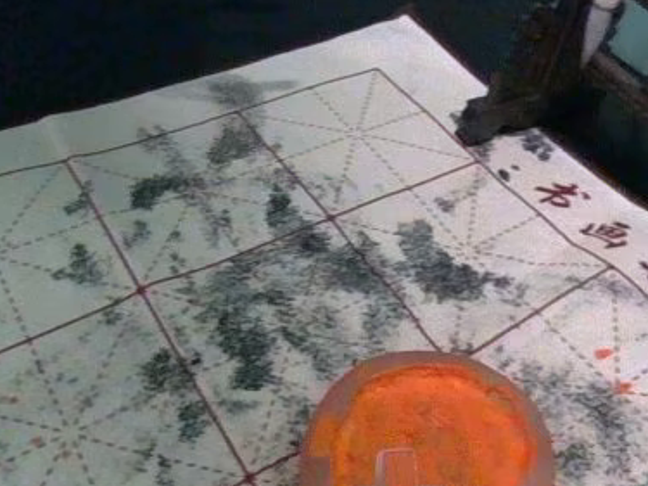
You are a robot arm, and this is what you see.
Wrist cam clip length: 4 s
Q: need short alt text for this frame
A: A round container of orange material sits on a pale, dark-smudged sheet printed with a red grid and dashed guide lines.
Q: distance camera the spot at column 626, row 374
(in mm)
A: 279 mm
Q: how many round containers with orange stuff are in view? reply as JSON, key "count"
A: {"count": 1}
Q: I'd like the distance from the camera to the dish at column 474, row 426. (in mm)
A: 250 mm
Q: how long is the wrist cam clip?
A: The wrist cam clip is 4 s long.
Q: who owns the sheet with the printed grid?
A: I can't tell who owns the sheet from this photo.
